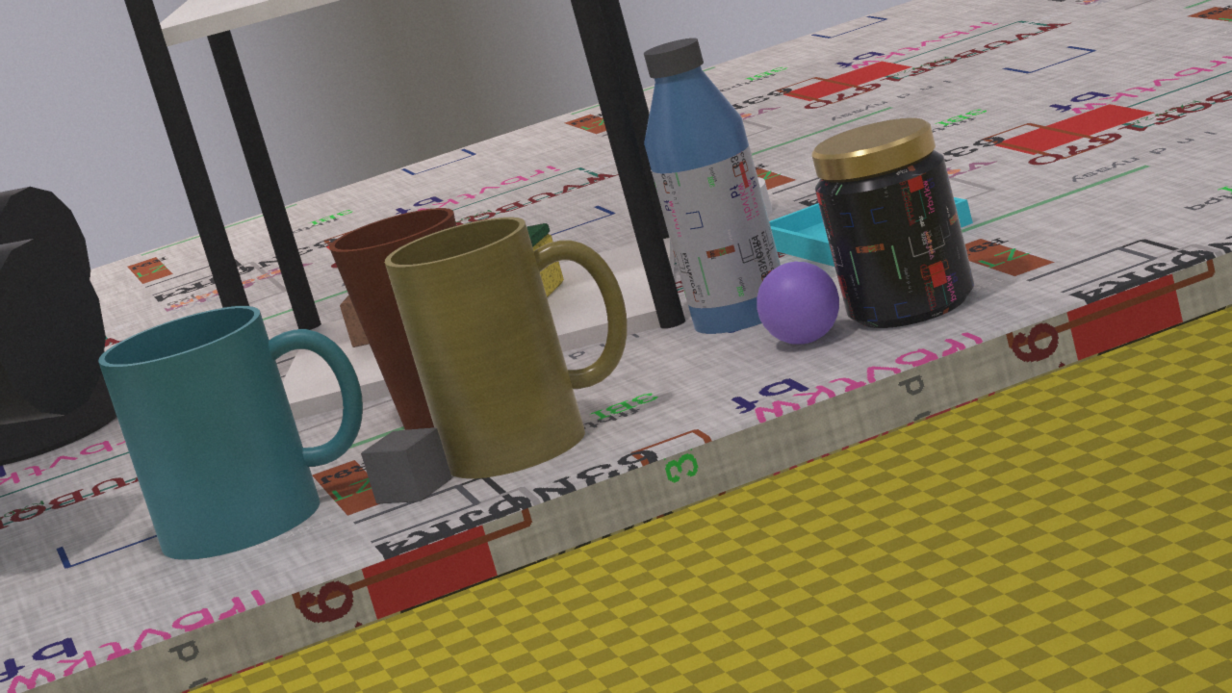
please estimate depth for the mug at x=221, y=428
Measure in feet. A rough figure will do.
Answer:
4 feet
distance from camera to pixel x=1156, y=200 (feet)? A rough figure will do.
Answer:
5 feet
Looking at this photo, what's the depth of the bottle at x=706, y=191 (feet)? A rough figure will do.
Answer:
5 feet
